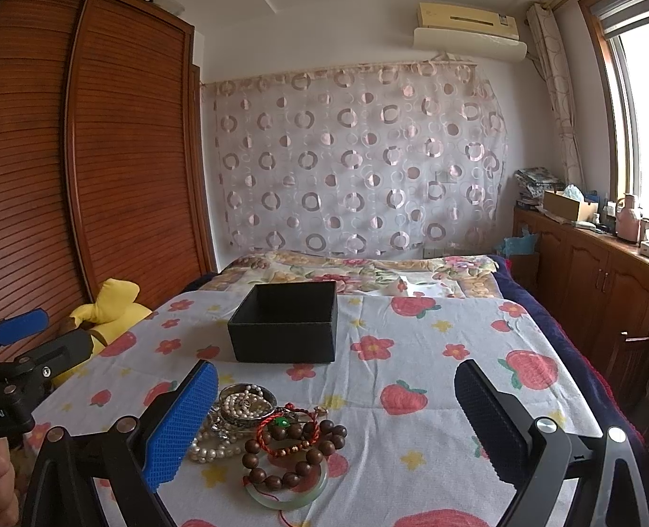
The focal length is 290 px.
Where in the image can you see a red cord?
(286, 429)

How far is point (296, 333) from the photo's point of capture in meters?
0.326

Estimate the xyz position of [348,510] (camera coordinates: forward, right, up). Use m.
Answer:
(0.157, 0.016, -0.180)

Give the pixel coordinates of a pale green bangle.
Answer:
(291, 496)

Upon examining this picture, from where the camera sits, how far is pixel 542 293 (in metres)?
1.489

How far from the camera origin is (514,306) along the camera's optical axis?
42.1 cm

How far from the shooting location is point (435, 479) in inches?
6.78

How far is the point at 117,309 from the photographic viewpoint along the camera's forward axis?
2.143 ft

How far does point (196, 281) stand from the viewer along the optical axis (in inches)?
53.03

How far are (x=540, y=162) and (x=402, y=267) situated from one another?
1.601 m

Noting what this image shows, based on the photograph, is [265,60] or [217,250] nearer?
[265,60]

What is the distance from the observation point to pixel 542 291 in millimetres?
1483

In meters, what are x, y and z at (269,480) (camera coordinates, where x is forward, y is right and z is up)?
(0.178, -0.045, -0.167)

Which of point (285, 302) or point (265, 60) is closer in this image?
point (285, 302)

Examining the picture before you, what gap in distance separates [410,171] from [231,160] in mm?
1402

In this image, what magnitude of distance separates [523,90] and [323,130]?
1653mm

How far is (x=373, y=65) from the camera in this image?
1.801 metres

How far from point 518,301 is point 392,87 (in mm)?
1703

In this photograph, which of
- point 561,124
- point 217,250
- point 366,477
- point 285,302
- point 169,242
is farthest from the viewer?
point 217,250
